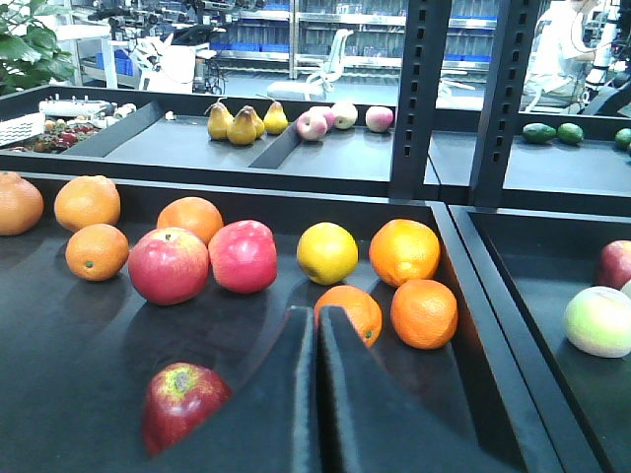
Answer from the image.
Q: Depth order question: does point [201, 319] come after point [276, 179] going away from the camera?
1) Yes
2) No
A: 2) No
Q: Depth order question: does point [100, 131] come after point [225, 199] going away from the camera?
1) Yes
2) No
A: 1) Yes
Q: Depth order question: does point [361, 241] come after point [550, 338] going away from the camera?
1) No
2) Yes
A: 2) Yes
